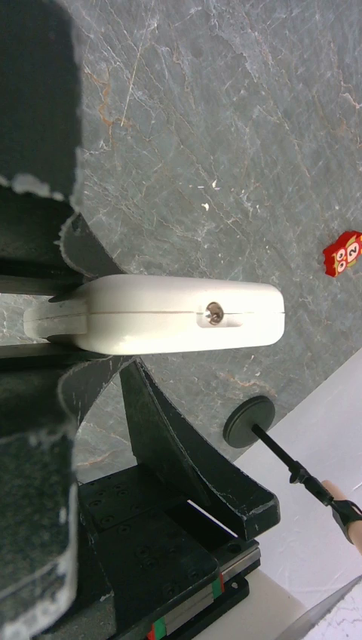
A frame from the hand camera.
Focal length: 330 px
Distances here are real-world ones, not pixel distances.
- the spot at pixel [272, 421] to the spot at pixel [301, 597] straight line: 287 mm
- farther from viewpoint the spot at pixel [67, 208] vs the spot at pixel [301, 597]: The spot at pixel [301, 597]
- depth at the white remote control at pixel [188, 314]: 69 mm
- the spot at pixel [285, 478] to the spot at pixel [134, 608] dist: 651 mm
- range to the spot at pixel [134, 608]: 101 mm
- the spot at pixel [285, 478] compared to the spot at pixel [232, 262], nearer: The spot at pixel [232, 262]
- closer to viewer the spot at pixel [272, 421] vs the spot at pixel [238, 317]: The spot at pixel [238, 317]
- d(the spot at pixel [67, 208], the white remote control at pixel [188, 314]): 38 mm
